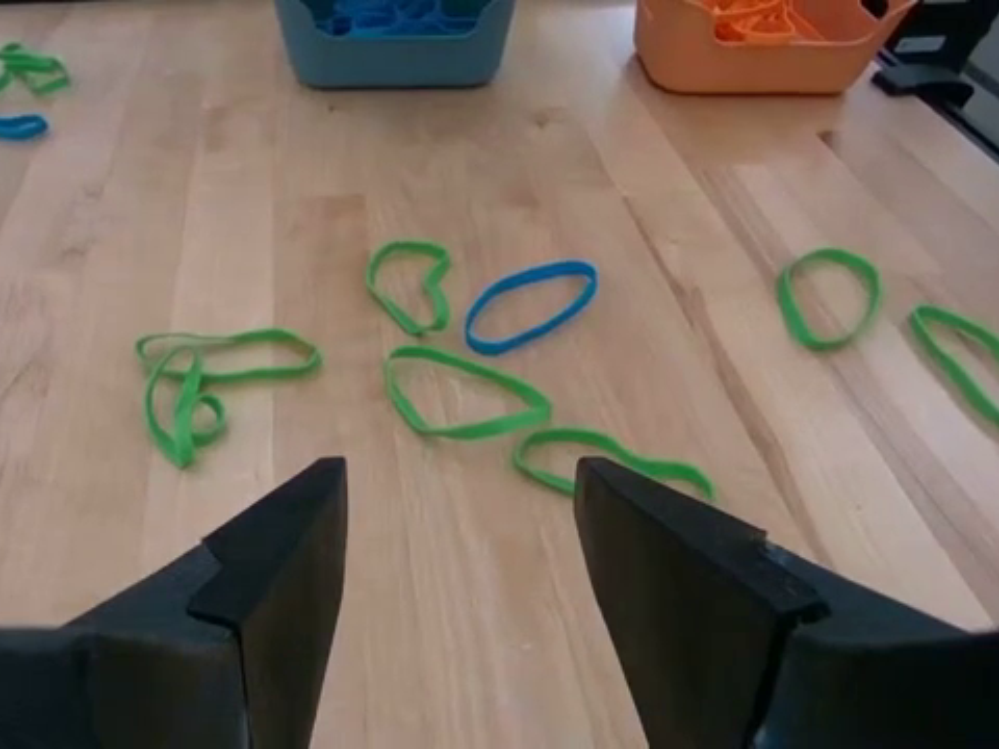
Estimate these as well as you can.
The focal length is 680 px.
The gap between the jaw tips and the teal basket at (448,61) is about 381 mm.
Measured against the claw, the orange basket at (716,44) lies right.
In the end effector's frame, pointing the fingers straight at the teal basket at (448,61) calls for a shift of 16 mm right and 100 mm up.
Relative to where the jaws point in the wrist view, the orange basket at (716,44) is 109 mm up.
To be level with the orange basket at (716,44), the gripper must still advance 353 mm.
